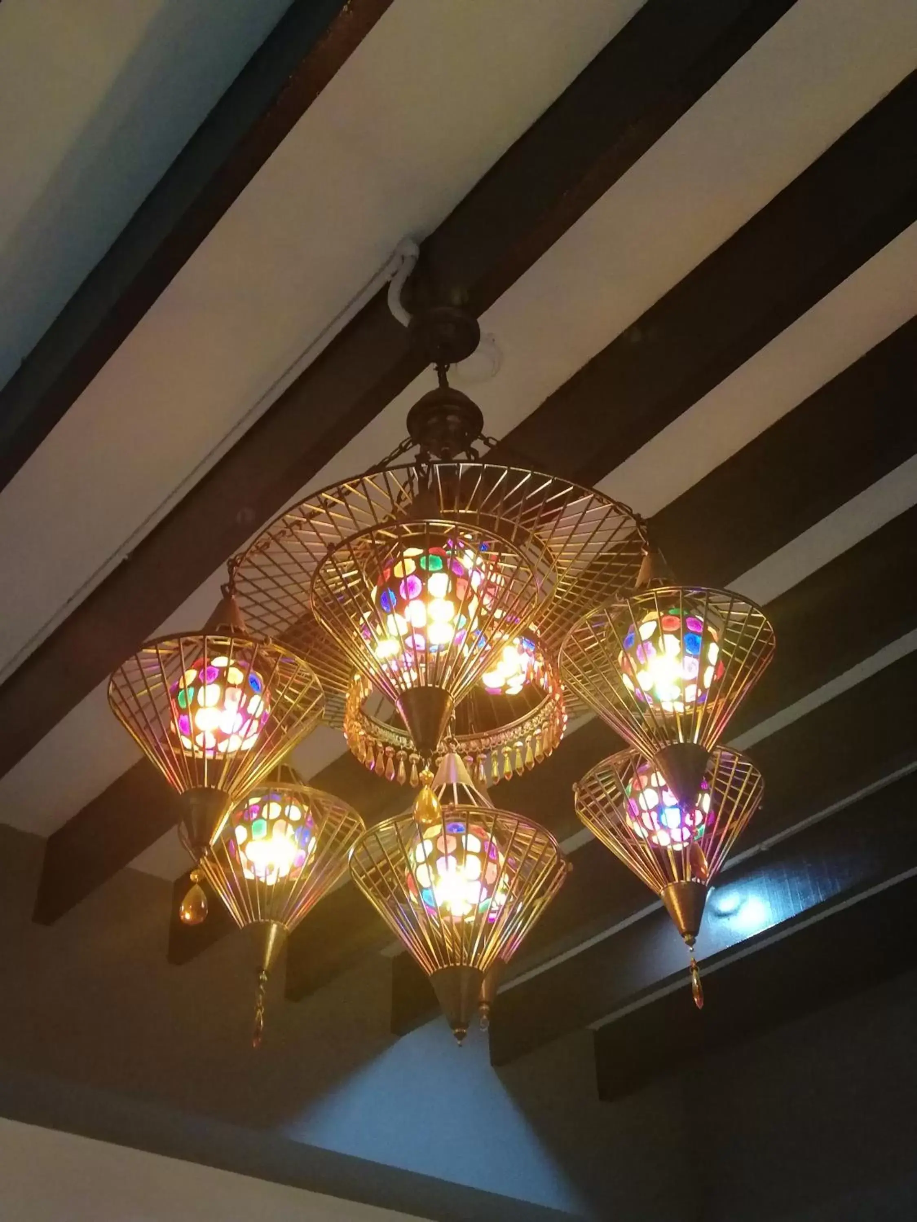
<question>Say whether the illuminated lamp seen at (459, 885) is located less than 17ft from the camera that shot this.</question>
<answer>yes</answer>
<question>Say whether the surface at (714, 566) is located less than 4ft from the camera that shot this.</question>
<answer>no</answer>
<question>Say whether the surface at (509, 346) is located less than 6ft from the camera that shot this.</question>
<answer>no</answer>
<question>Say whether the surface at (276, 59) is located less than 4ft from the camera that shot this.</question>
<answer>no</answer>
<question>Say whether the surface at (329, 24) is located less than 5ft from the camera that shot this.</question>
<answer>no</answer>
